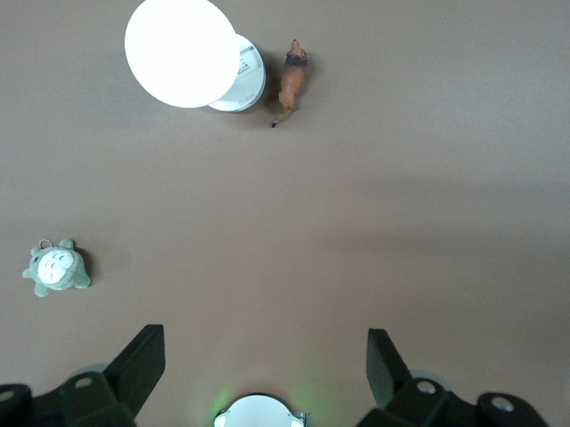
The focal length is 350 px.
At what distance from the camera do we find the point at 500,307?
0.659 meters

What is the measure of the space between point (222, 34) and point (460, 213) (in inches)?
19.45

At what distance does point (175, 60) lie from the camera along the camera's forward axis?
1.183 feet

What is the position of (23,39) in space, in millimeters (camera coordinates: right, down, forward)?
(-439, -296, 571)

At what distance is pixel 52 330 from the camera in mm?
702

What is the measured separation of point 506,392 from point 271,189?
63.7 centimetres

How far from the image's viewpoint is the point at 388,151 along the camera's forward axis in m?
0.597

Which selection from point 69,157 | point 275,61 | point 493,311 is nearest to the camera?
point 275,61

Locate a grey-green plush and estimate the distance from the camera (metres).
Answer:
[57, 268], 0.605 metres

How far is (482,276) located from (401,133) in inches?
12.28

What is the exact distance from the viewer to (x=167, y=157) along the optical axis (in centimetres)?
61.0

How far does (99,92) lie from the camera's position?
0.587 m

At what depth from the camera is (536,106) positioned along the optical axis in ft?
1.876

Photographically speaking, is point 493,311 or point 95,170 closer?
point 95,170

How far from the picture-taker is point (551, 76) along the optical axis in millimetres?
561

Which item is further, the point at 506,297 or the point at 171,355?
the point at 171,355

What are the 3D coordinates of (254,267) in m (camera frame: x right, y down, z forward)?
(-0.063, 0.095, 0.654)

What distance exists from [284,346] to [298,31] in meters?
0.579
